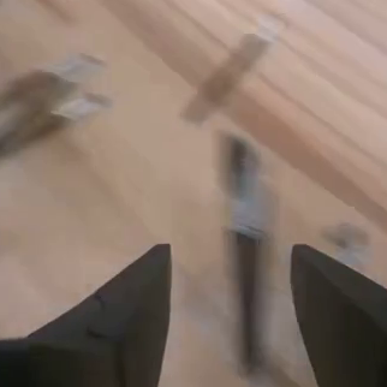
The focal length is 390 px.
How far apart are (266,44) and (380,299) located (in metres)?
0.326

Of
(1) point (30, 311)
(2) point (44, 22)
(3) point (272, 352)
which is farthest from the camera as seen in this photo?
(2) point (44, 22)

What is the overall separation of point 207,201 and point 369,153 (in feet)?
0.434

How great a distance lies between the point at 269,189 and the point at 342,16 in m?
0.189

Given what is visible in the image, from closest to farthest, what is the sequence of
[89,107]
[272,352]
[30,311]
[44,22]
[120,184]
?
[272,352] → [30,311] → [120,184] → [89,107] → [44,22]

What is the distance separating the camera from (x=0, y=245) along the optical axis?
308mm

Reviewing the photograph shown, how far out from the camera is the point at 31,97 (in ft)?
1.188

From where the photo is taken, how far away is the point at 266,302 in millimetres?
268

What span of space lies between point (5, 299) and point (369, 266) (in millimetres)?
265

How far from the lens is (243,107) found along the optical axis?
33.2cm

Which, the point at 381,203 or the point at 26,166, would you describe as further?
the point at 26,166

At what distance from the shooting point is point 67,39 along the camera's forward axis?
0.387 meters

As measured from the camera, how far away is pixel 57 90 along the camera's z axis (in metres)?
0.362

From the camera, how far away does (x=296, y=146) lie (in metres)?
0.313

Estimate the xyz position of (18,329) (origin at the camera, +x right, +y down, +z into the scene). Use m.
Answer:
(-0.126, 0.098, 0.281)

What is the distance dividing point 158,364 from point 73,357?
51mm

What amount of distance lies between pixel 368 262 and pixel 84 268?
0.205m

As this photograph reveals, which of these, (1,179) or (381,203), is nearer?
(381,203)

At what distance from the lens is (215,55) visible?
35.7cm

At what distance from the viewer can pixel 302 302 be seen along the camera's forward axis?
96 millimetres

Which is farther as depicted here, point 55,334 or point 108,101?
point 108,101

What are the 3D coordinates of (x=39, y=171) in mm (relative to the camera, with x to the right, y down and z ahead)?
(-130, -19, 331)

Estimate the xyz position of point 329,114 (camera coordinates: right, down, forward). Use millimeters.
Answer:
(113, -65, 321)
